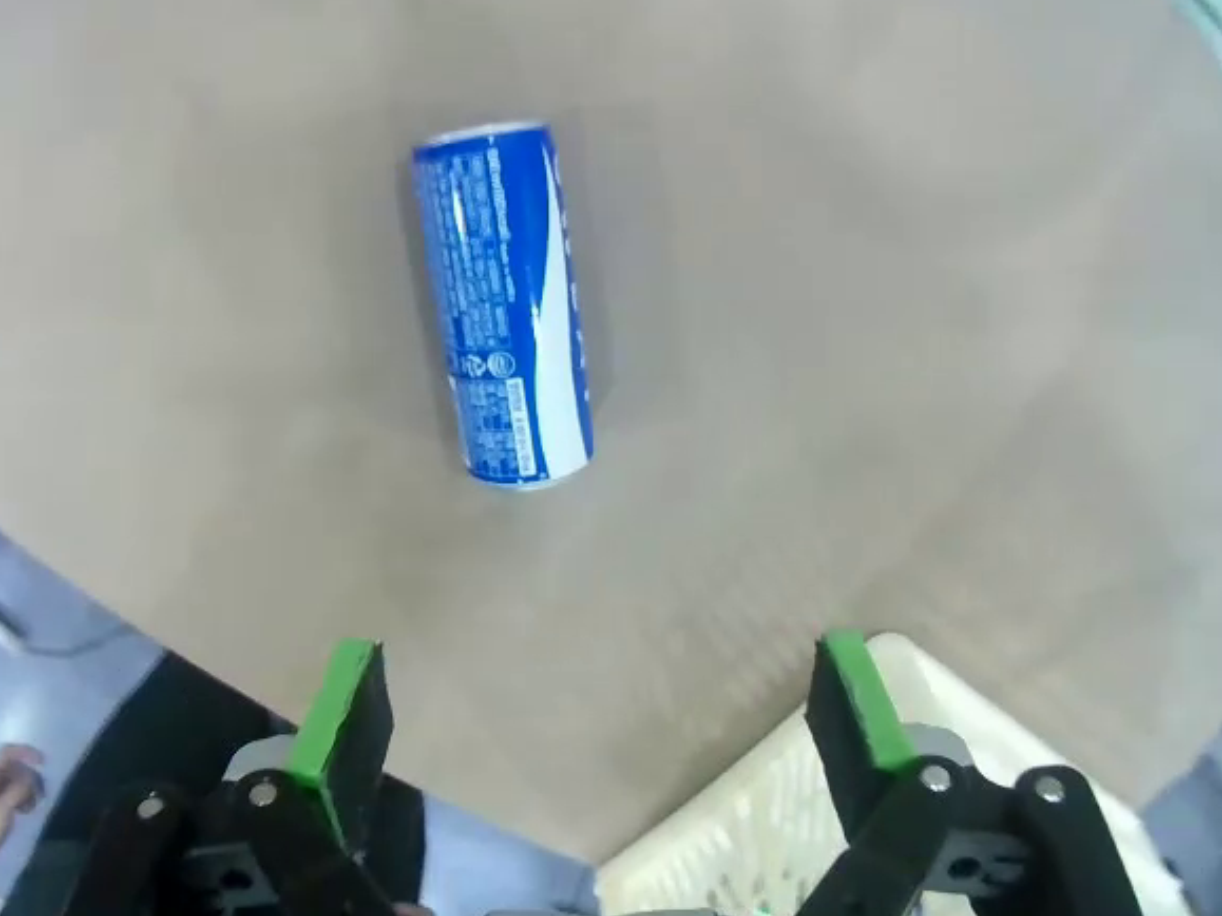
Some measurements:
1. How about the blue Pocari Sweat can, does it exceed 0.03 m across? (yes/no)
Yes
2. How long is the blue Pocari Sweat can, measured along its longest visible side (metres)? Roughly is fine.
0.13 m
